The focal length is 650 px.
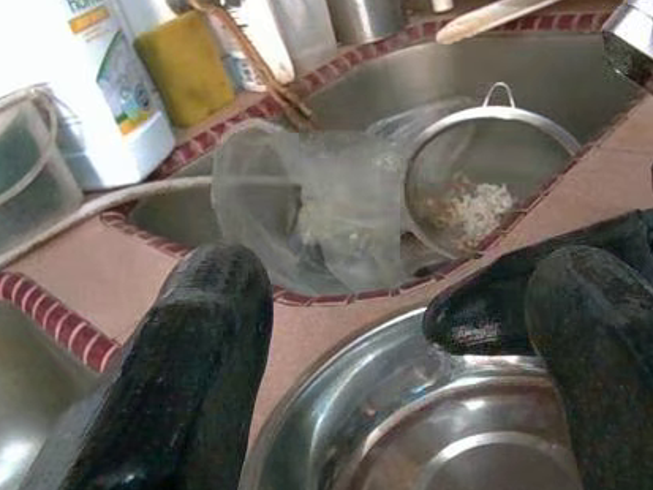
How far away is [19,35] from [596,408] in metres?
0.482

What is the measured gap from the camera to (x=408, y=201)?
1.878 ft

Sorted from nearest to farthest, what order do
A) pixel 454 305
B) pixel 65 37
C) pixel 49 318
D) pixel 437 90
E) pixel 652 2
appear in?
pixel 652 2, pixel 454 305, pixel 49 318, pixel 65 37, pixel 437 90

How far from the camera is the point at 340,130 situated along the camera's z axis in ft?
2.123

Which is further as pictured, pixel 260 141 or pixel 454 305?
pixel 260 141

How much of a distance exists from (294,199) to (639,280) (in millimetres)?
494

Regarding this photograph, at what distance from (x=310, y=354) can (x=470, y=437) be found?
0.269ft

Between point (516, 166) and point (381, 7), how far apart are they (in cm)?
22.8

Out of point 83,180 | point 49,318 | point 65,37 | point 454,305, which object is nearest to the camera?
point 454,305

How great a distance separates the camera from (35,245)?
463 mm

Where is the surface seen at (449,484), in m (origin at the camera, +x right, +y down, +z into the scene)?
(0.040, 0.077, 0.204)

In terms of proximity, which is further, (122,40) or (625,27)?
(122,40)

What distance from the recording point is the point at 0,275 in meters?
0.444

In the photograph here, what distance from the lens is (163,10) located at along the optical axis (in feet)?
1.956

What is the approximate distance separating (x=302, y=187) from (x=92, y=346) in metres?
0.278

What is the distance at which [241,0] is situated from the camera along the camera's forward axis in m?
0.568

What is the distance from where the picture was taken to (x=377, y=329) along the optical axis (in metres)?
0.226

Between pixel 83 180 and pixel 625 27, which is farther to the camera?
pixel 83 180

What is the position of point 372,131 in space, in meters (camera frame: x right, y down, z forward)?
(0.048, -0.118, 0.663)

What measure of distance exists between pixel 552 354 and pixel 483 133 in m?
0.527

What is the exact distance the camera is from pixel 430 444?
0.705 feet

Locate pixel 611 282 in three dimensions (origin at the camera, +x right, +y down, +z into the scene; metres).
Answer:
(0.040, 0.005, 0.087)

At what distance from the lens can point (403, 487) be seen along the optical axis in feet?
0.678
